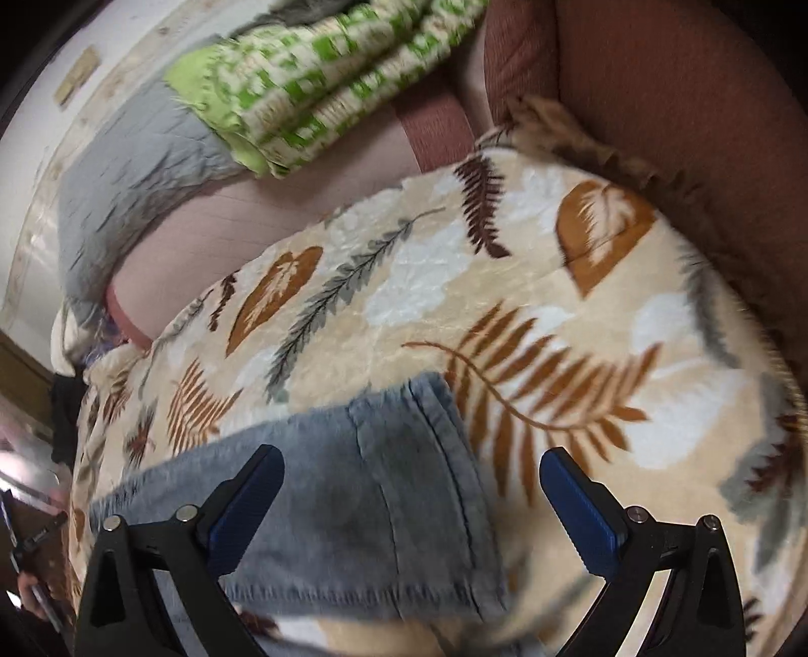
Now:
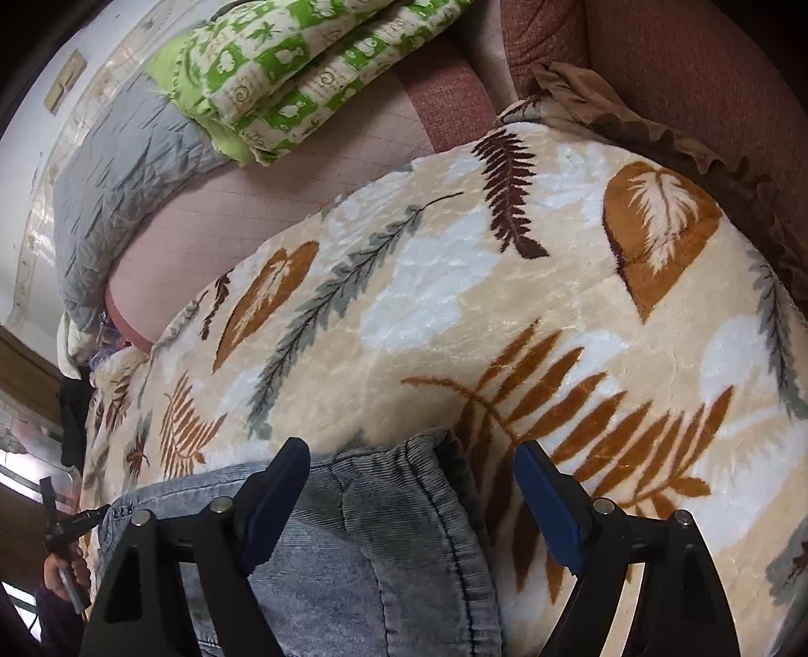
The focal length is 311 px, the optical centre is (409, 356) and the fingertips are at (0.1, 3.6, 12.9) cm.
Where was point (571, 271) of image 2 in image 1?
[528, 265]
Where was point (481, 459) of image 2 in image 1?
[463, 399]
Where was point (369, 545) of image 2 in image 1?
[381, 467]
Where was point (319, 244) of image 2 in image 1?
[323, 249]
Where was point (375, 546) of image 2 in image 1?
[386, 468]
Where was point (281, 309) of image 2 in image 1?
[291, 301]
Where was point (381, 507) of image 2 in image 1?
[390, 435]
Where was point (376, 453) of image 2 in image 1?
[386, 391]
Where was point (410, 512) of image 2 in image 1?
[413, 436]
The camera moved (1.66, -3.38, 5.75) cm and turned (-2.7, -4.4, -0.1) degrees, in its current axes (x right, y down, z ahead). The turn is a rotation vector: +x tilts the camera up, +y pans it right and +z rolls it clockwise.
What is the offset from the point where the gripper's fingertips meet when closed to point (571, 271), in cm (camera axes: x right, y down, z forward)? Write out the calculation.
Same point in image 1: (528, 265)
Lens distortion: large, but it has little effect on this depth
Without the rotation = (528, 265) rotated by (2.7, 4.4, 0.1) degrees = (559, 246)
Shift in y = 246 − 271 = -25 px
Pixels from centre = 246 − 356 = -110 px
Depth = (focal length × move down − pixels from centre × move ahead) / shift = (311 × (-3.38) − (-110) × 5.75) / (-25) = (-1051.18 − (-632.5)) / (-25) = -418.68 / (-25) = 16.7 cm
Right of the camera ≈ 10.0 cm
Down from the camera ≈ -5.3 cm
From the fingertips = (right, down, depth) − fingertips = (10.0, -5.3, 16.7) − (0.1, 3.6, 12.9) = (9.9, -8.9, 3.8) cm
If I closed now, would that point be between the fingertips? no
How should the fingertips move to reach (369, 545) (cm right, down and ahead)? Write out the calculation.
Same point in image 1: (381, 467)
Lens distortion: too large to triangulate
Estimated depth ≈ 13.7 cm
Right of the camera ≈ -2.0 cm
Down from the camera ≈ 9.6 cm
From the fingertips = (right, down, depth) − fingertips = (-2.0, 9.6, 13.7) − (0.1, 3.6, 12.9) = (-2.1, 6.0, 0.8) cm
If I closed now, would that point be between the fingertips? no
